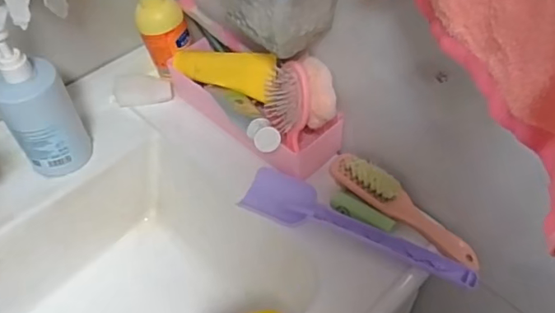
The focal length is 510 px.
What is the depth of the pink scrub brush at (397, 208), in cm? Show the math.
Opposite edges: (332, 162), (478, 260)
Real size across the view ≈ 19.2 cm
Size in pixels = √((478 − 332)² + (260 − 162)²) = 176 px
Distance from the camera = focal length × real size / size in pixels = 510 × 19.2 / 176 = 55.6 cm
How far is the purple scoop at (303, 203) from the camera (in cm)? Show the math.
Opposite edges: (250, 186), (477, 279)
Real size across the view ≈ 26.6 cm
Size in pixels = √((477 − 250)² + (279 − 186)²) = 245 px
Distance from the camera = focal length × real size / size in pixels = 510 × 26.6 / 245 = 55.4 cm
